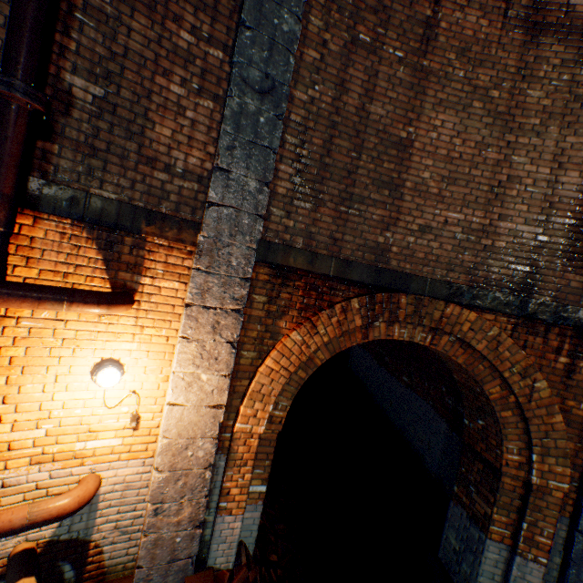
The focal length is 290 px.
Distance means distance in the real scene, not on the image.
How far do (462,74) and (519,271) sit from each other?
2856 millimetres

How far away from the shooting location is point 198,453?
3.45 meters

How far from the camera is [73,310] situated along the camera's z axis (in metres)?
2.54

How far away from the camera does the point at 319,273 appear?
3816mm

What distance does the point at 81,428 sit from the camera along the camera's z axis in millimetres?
3031

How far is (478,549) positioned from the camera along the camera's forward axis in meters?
4.28

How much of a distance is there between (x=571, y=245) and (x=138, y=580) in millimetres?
6830

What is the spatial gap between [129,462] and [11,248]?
2522 mm

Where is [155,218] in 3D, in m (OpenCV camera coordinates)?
(-1.42, -0.76, 3.03)

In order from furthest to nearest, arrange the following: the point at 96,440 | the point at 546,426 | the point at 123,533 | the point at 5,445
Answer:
1. the point at 546,426
2. the point at 123,533
3. the point at 96,440
4. the point at 5,445

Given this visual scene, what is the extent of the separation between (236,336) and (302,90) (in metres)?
3.15

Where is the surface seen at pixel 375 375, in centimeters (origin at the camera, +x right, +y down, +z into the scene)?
(326, 326, 1129)

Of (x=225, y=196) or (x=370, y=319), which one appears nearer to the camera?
(x=225, y=196)

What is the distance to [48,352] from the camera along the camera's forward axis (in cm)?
279

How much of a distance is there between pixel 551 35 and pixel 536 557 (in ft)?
23.2

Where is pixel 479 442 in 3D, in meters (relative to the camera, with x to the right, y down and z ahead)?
(2.96, 2.37, 4.59)

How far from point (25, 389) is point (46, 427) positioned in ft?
1.49

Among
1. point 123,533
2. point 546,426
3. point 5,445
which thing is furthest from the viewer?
point 546,426

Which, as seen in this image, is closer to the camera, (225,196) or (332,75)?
(225,196)

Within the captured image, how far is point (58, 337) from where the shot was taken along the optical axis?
282 centimetres

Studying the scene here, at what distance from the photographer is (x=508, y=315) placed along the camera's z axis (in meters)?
4.09

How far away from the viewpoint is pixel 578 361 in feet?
12.9

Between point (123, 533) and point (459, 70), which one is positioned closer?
point (123, 533)
